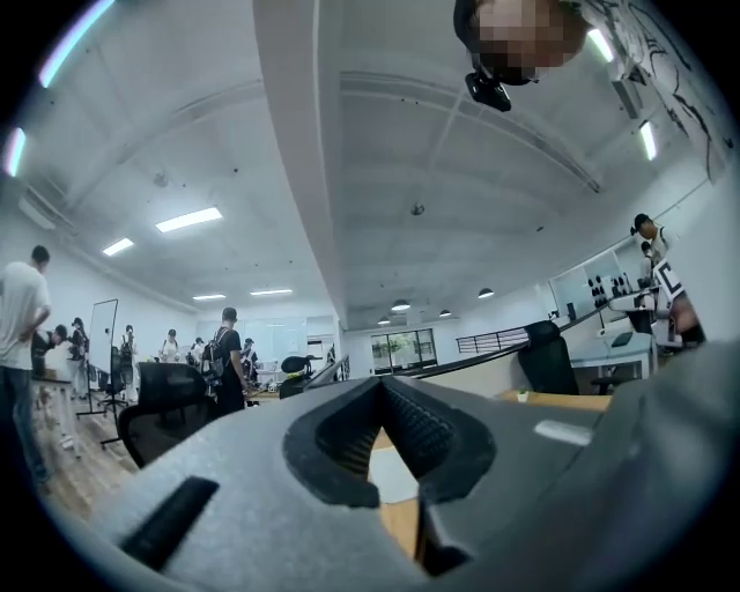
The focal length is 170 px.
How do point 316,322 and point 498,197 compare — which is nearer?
point 498,197

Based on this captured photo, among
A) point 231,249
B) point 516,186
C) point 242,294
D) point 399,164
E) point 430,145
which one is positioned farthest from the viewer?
point 242,294

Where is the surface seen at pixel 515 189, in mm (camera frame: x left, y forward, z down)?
(-2773, 2647, -2053)

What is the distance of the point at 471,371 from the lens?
0.935m

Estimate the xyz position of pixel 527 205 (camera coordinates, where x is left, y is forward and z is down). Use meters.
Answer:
(-3.471, 3.013, -1.981)

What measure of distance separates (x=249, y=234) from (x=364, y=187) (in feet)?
8.687

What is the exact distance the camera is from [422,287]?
21.294ft

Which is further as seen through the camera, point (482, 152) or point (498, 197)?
point (498, 197)

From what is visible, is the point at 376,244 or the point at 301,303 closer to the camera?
the point at 376,244

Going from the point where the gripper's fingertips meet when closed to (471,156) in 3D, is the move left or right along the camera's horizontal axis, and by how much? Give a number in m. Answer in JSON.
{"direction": "right", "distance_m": 1.469}

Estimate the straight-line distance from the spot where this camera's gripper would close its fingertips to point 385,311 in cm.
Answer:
691.2

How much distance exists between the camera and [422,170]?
2.405 meters

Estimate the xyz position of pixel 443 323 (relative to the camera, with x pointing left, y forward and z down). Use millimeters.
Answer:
(-2872, 7157, 1366)

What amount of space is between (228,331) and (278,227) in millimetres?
2521

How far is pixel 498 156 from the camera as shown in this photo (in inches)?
80.71

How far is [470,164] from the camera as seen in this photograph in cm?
226.6

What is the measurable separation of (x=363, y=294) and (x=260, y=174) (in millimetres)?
4833

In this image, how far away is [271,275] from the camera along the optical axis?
484.2 cm

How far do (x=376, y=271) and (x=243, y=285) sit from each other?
424.8cm

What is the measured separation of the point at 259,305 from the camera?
4.981m

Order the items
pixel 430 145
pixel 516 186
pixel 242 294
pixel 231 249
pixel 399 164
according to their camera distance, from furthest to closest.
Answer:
pixel 242 294, pixel 231 249, pixel 516 186, pixel 399 164, pixel 430 145

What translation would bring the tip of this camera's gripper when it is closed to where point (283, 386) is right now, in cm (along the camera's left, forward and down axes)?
(62.4, 89.1, 58.4)

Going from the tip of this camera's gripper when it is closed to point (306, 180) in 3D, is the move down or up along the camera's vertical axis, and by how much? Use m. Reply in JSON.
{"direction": "up", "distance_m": 0.730}

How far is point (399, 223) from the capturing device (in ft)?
11.617

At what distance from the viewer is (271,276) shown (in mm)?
4850

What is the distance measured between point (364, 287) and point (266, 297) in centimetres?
326.1

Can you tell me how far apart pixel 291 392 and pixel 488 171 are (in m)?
3.910
